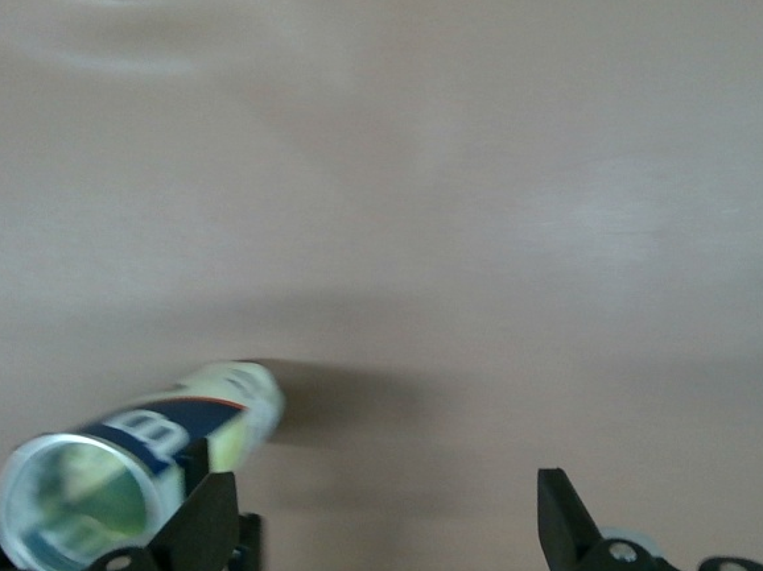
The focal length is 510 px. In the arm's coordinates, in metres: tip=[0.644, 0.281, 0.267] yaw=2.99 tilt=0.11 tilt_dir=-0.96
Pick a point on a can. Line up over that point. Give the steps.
Can: at (89, 491)
Going straight down, the gripper lands at: (430, 351)
Error right in the picture ≈ -0.172 m
Error up in the picture ≈ -0.047 m
Picture right, in the arm's axes = (cos(yaw), sin(yaw)) = (cos(2.99), sin(2.99)) = (-0.989, 0.151)
Picture up, in the arm's axes = (-sin(yaw), cos(yaw)) = (-0.151, -0.989)
Move = error right * picture right + error up * picture up = -0.172 * (-0.989, 0.151) + (-0.047) * (-0.151, -0.989) = (0.177, 0.021) m
New position = tip + move = (0.644, 0.281) + (0.177, 0.021) = (0.821, 0.302) m
Distance to move = sqrt(0.177^2 + 0.021^2) = 0.178 m
Lined up already (within 0.02 m)? 0.178 >= 0.02, so no
